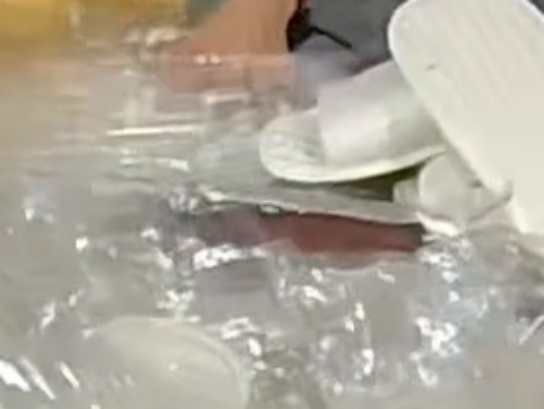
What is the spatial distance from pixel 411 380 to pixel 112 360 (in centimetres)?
14.8

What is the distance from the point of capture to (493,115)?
870mm

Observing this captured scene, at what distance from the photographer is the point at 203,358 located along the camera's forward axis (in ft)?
1.906

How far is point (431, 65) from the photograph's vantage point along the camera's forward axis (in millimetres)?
885

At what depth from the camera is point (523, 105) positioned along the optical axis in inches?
34.11

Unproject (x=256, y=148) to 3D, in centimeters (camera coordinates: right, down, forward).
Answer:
(-1.0, -4.0, 95.0)

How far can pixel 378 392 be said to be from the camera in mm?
627

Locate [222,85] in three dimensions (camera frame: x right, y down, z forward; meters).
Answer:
(-0.038, -0.096, 1.086)

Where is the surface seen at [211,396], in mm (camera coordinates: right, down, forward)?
(-25, 82, 572)

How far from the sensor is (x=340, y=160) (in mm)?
912

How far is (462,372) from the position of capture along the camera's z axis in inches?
25.03

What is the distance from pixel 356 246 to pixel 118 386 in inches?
7.30

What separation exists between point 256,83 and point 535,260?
1.280 ft

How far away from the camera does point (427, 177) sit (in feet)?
2.956

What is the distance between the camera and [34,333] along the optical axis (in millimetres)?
570

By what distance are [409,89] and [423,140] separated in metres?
0.036
